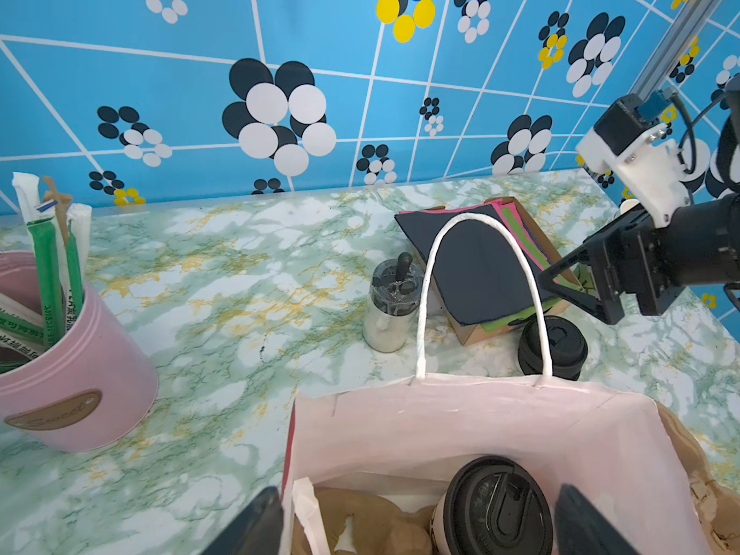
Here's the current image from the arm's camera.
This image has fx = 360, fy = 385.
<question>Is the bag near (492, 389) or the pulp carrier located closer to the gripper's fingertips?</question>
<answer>The bag.</answer>
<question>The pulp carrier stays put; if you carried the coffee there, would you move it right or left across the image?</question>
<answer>Left.</answer>
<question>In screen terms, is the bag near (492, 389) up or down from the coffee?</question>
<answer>Up.</answer>
